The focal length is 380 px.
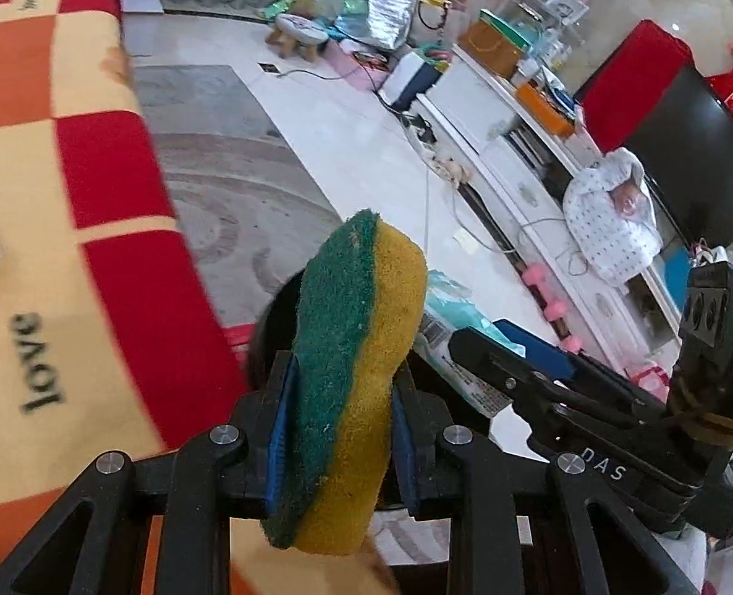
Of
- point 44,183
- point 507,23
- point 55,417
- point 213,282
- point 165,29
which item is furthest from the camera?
point 507,23

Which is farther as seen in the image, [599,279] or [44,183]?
[599,279]

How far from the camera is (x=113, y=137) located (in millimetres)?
228

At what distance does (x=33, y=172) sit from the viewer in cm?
17.7

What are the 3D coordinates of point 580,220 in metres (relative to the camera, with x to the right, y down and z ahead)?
(0.787, -0.265, 1.216)

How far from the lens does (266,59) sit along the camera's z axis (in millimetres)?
1398

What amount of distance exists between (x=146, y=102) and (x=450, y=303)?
116.1 centimetres

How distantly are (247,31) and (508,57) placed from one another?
1.256 metres

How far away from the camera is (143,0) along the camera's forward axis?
2.931ft

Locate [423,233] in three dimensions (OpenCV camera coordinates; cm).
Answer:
(19.3, -21.4, 125.8)

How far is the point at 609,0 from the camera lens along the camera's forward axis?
1.095 metres

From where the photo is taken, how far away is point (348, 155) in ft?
4.196

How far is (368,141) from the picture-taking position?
1403 mm

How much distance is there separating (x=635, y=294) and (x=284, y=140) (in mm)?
1468

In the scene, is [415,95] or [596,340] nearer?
[596,340]

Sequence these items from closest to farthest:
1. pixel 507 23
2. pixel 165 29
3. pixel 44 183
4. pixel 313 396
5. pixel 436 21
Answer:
pixel 313 396, pixel 44 183, pixel 165 29, pixel 507 23, pixel 436 21

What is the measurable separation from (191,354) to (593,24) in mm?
2041

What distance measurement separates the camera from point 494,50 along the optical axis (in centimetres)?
123.3

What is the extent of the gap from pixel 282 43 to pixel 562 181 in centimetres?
138.4

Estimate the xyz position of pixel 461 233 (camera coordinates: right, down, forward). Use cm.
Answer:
(36.0, -23.7, 138.7)

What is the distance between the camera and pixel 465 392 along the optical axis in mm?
166

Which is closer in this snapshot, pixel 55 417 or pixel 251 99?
pixel 55 417

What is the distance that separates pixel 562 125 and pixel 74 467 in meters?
1.542
